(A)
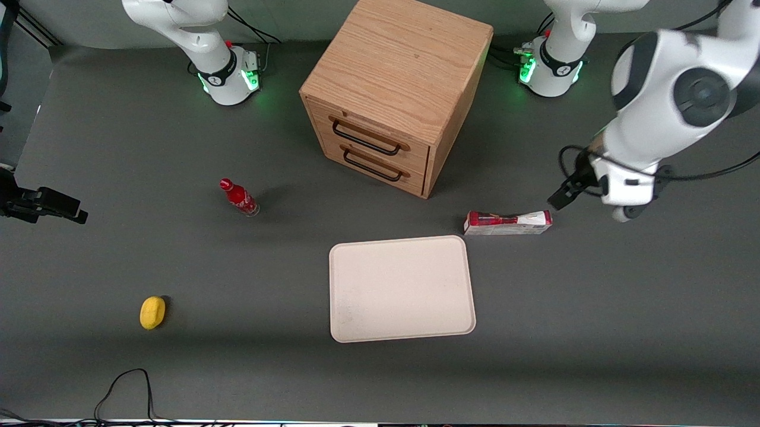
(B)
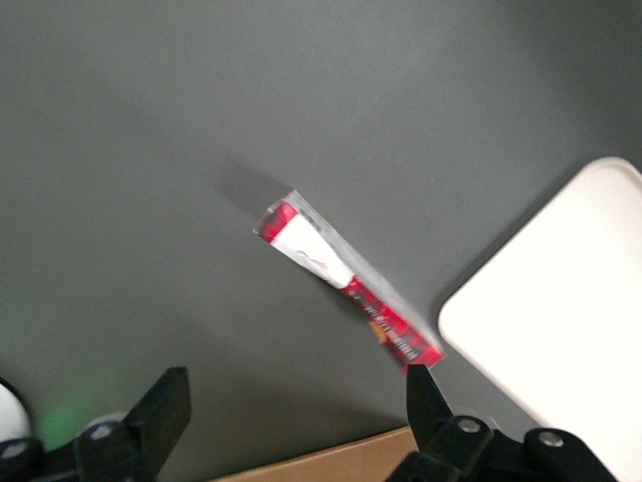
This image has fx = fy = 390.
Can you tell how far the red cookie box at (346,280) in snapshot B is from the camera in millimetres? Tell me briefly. 345 mm from the camera.
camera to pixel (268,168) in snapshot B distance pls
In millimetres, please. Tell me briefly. Looks like 423 mm.
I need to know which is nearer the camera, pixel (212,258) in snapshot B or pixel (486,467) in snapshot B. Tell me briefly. Pixel (486,467) in snapshot B, it seems.
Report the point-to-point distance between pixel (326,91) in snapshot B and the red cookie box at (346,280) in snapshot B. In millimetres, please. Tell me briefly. Around 200 mm, point to point.
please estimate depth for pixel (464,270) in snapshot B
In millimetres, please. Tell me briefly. Somewhere near 444 mm.
